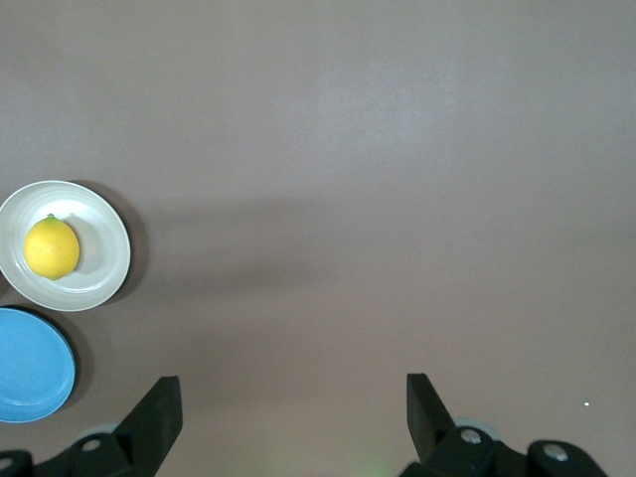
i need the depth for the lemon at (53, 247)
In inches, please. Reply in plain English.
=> The lemon at (53, 247) lies at roughly 20.5 in from the camera.
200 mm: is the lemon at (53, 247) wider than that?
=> No
